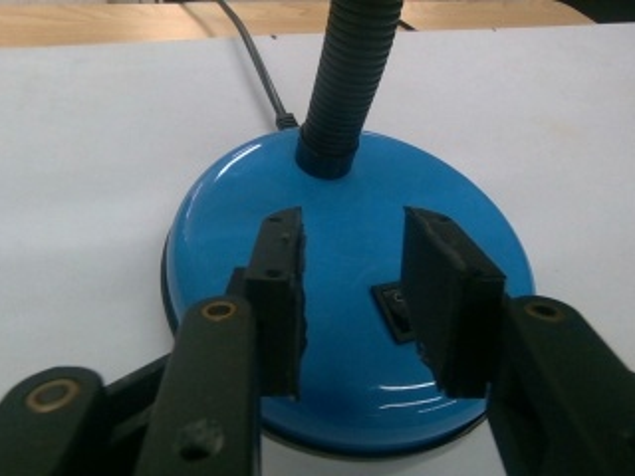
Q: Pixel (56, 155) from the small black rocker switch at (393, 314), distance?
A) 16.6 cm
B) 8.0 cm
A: A
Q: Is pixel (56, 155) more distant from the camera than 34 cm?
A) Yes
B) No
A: B
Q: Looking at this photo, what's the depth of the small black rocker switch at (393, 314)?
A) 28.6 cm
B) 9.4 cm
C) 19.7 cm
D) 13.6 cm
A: D
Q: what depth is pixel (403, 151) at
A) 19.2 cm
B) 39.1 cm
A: A
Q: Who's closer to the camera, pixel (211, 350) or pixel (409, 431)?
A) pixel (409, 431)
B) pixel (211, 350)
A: B
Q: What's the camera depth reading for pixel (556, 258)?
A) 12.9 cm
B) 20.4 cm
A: B
